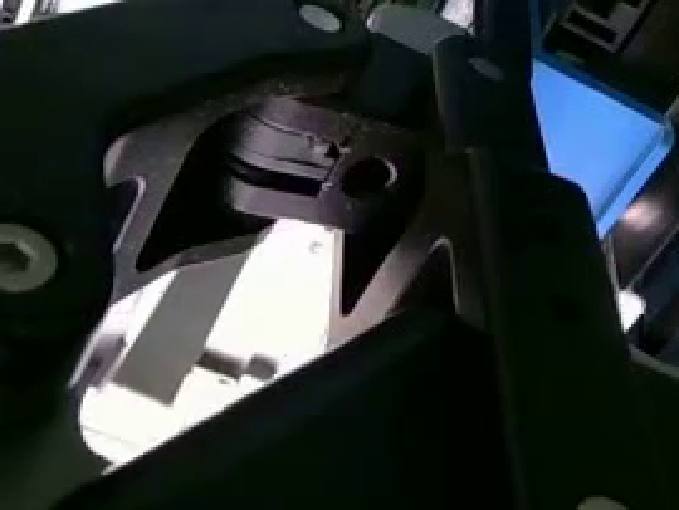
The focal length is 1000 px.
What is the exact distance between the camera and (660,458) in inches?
3.15

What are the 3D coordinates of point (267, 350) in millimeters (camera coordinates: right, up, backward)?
(-39, -55, -615)

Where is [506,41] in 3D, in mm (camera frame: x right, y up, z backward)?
(21, 27, -121)

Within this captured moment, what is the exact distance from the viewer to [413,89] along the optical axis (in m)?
0.11

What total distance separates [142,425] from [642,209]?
364 mm

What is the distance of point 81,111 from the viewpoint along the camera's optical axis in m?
0.09

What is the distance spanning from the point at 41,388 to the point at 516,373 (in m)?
0.03

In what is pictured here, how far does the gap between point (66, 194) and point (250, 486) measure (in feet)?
0.09

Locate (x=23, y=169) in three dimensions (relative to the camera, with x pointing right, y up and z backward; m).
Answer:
(-0.023, 0.007, -0.079)

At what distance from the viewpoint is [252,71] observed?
9.7cm

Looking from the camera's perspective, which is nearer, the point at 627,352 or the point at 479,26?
the point at 627,352

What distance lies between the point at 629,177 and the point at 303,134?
0.194ft

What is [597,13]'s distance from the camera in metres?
0.14

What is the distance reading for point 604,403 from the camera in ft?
0.25

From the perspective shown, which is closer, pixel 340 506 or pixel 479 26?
pixel 340 506

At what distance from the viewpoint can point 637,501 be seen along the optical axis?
0.07 meters

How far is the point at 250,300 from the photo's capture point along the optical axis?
0.60m

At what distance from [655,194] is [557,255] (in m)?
0.06

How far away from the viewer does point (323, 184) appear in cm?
11.0

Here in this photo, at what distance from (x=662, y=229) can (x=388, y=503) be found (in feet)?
0.25
